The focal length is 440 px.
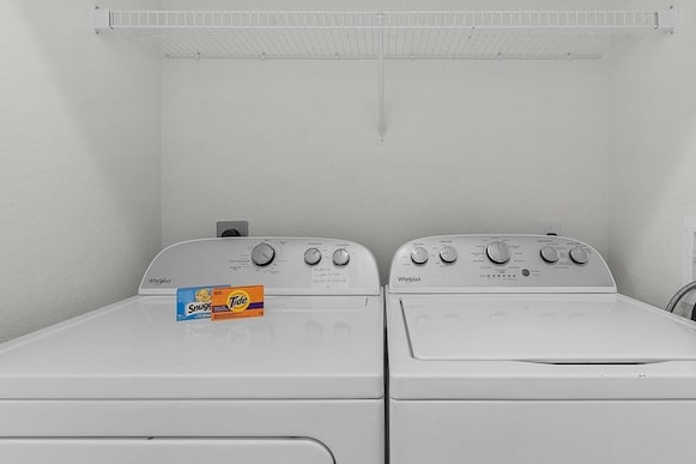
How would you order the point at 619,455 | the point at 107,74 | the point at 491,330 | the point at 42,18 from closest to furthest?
the point at 619,455
the point at 491,330
the point at 42,18
the point at 107,74

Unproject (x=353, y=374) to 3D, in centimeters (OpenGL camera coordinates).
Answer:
(1, -22, -68)

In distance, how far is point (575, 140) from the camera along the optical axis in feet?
5.41

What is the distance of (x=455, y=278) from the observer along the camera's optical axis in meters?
1.34

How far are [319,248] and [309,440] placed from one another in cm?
76

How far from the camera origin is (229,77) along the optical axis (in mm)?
1686

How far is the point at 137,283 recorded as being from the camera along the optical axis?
1.55m

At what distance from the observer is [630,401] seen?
0.66 metres

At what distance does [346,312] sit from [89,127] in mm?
893

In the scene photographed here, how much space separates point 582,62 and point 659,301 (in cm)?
90

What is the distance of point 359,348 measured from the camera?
80cm

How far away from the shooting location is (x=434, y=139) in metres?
1.66

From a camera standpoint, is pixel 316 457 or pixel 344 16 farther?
pixel 344 16

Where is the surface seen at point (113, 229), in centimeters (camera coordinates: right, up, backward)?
(-73, 1, -139)

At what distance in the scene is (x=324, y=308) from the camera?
3.82 feet

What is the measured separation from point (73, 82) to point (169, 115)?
1.65ft

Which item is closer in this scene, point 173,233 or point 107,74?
point 107,74

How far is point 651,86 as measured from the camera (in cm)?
138

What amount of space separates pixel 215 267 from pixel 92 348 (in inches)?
22.1

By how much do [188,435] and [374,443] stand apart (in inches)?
11.2

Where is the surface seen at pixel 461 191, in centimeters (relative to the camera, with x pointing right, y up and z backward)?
(43, 15, -166)

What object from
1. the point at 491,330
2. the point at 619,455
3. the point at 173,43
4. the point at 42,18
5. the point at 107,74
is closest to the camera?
the point at 619,455
